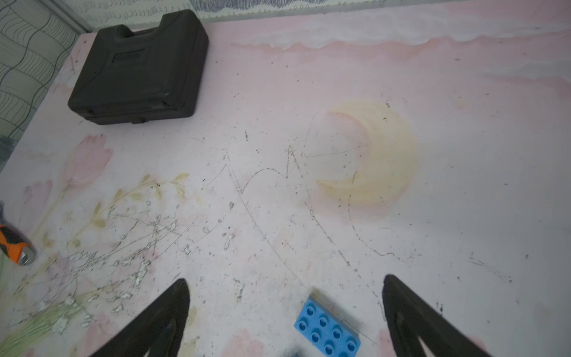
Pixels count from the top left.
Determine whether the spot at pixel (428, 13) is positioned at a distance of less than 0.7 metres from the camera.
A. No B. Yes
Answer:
B.
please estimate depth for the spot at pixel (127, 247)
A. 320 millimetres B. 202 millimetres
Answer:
A.
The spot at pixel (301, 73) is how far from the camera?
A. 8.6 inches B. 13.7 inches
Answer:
B.
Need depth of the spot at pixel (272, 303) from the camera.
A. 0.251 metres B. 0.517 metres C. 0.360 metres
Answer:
A.
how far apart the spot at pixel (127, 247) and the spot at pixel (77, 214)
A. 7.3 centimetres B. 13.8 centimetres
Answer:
B.
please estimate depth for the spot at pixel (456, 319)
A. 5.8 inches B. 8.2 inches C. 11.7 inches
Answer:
B.
